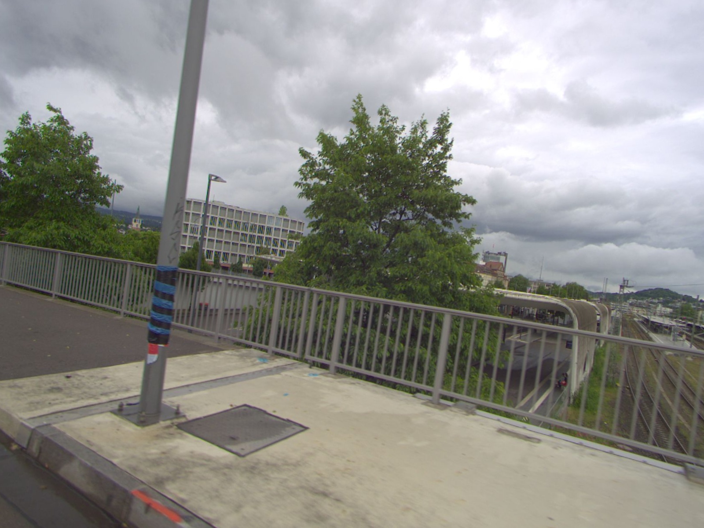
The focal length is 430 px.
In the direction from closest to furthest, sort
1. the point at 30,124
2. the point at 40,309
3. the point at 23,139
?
the point at 40,309 → the point at 23,139 → the point at 30,124

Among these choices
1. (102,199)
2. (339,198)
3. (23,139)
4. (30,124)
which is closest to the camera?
(339,198)

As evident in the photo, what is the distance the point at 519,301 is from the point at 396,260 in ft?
73.2

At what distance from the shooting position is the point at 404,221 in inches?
508

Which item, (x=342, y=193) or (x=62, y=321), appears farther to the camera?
(x=342, y=193)

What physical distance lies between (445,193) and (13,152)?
11928mm

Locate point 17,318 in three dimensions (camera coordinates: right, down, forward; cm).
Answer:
(-520, 82, 679)

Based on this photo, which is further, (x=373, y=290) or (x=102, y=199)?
(x=102, y=199)

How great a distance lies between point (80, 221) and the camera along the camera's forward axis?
13.4 m

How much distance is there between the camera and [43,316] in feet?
23.9

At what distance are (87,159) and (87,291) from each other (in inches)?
151

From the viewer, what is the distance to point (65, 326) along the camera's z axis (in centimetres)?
668

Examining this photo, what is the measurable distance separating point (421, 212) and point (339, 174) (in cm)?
301

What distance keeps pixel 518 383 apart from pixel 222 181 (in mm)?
32861

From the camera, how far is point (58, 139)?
13.1 meters

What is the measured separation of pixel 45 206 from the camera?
40.4 feet

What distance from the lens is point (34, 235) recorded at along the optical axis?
1131cm

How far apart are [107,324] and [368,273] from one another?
6866 mm

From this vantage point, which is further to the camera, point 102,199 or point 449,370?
point 102,199

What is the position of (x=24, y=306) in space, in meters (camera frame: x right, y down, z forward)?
(-6.03, 0.76, 8.05)

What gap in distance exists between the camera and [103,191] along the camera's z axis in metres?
14.0

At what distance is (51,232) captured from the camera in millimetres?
11604

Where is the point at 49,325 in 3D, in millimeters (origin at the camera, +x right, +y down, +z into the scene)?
(-4526, 891, 6535)
